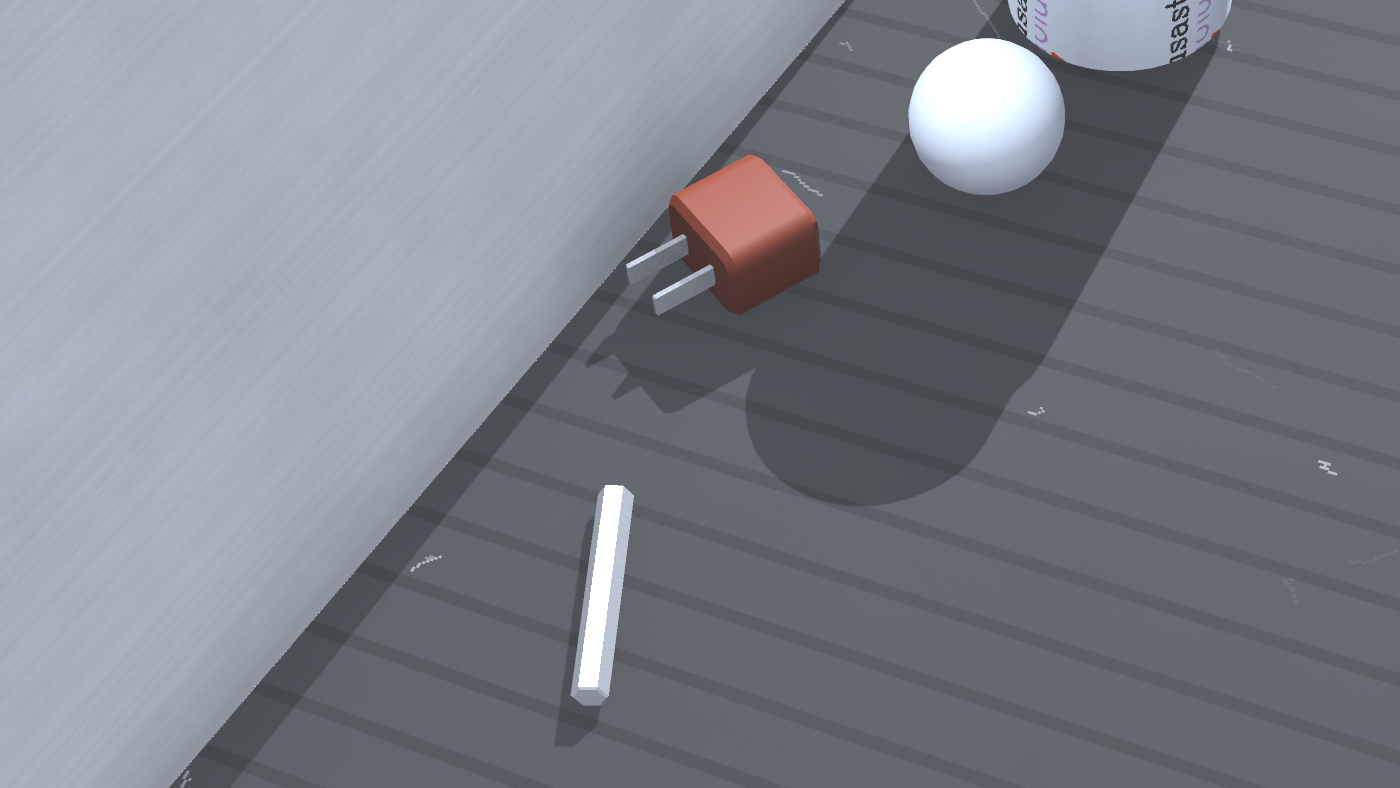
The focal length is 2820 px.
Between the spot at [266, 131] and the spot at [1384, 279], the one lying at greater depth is the spot at [1384, 279].
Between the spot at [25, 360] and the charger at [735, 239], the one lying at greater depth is the charger at [735, 239].
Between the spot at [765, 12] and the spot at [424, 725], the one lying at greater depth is the spot at [765, 12].
